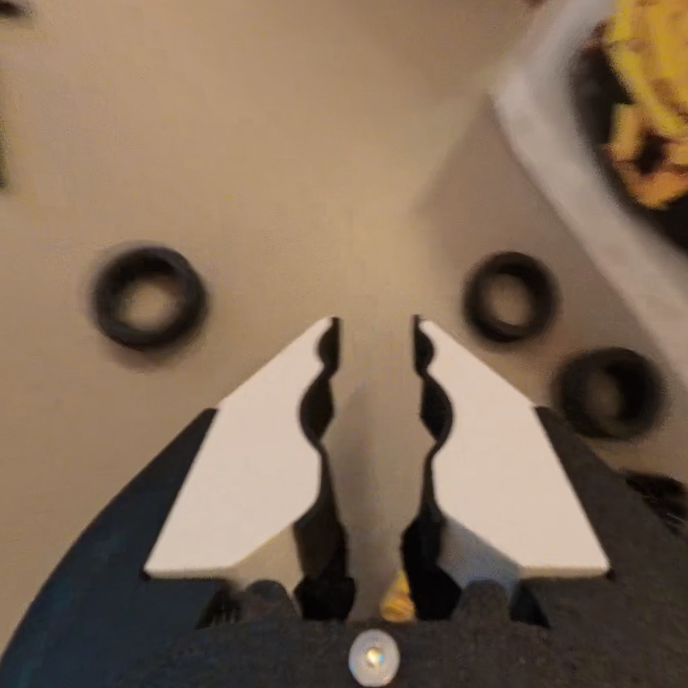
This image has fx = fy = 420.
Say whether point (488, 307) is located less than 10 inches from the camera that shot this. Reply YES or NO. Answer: YES
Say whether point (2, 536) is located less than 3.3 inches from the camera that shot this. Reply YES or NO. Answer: NO
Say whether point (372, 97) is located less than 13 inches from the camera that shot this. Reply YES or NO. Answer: YES
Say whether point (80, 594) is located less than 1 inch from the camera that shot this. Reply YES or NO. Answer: NO
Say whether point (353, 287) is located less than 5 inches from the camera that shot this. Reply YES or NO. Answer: NO
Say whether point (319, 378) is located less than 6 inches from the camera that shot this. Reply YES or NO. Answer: YES
